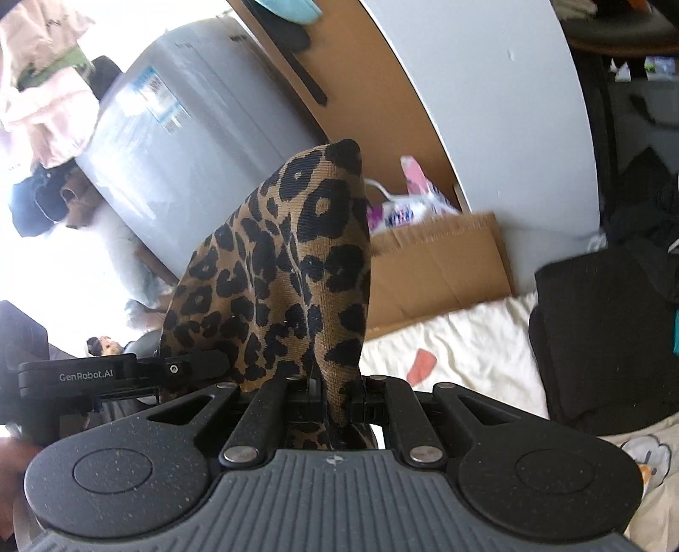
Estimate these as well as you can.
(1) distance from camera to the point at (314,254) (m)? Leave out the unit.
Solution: 0.084
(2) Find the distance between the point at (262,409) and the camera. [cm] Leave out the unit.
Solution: 7.4
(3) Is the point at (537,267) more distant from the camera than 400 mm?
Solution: yes
